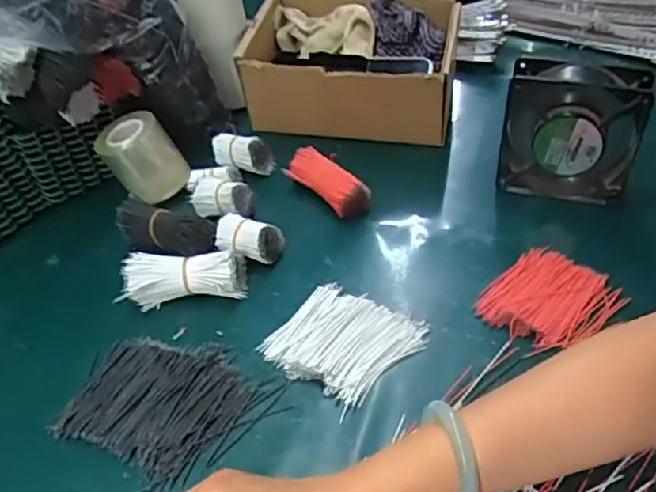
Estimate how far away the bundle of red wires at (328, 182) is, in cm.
57.0
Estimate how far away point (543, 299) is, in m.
0.48
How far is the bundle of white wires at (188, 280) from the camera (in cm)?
49.0
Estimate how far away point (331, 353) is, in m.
0.46
